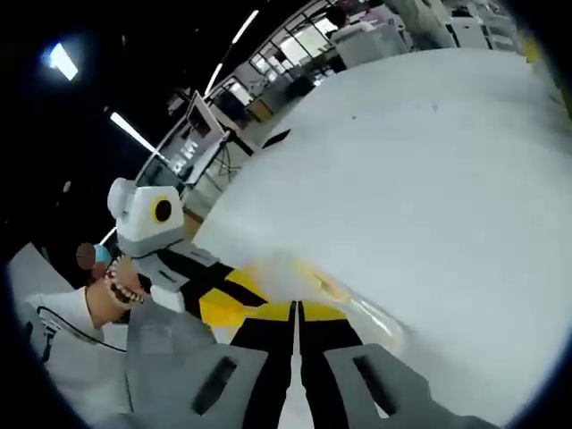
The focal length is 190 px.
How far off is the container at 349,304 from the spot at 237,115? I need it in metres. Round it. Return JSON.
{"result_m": 5.27}

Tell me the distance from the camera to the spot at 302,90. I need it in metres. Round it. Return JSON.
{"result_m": 3.96}

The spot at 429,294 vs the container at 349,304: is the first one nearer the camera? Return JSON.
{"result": true}

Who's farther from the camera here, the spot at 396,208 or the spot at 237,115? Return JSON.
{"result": "spot at 237,115"}

